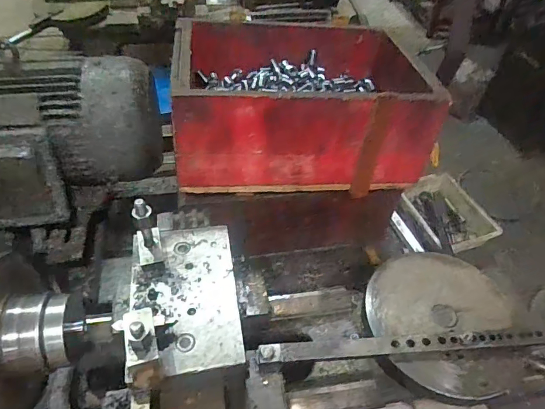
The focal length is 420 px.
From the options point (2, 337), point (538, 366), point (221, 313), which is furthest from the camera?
point (538, 366)

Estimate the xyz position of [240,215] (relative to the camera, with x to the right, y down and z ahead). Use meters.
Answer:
(-0.046, 0.016, 0.620)

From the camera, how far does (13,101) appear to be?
0.567 metres

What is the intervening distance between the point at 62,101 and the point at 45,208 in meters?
0.149

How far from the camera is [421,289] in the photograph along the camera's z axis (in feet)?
1.760

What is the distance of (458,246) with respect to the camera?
783 millimetres

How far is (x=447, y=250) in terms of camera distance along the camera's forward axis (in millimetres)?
723

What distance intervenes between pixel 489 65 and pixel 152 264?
258.6 cm

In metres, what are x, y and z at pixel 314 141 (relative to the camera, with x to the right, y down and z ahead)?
(0.055, -0.083, 0.553)

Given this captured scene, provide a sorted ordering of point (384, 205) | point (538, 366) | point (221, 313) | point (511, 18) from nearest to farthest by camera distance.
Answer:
point (221, 313) < point (538, 366) < point (384, 205) < point (511, 18)

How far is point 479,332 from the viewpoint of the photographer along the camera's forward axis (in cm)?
48.9

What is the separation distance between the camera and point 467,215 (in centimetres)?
81.4

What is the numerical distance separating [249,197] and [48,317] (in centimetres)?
30.5

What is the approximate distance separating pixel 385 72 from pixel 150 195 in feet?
1.674

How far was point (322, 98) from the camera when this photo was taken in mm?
516

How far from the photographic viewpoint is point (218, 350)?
411 millimetres

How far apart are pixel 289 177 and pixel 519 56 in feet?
7.074

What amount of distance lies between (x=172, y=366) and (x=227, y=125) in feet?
0.886

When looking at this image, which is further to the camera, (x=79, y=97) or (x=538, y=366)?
(x=79, y=97)

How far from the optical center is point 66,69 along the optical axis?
1.943 ft

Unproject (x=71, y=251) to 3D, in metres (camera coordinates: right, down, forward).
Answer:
(-0.304, 0.071, 0.637)

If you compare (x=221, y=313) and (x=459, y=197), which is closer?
(x=221, y=313)

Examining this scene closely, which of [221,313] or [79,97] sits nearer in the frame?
[221,313]
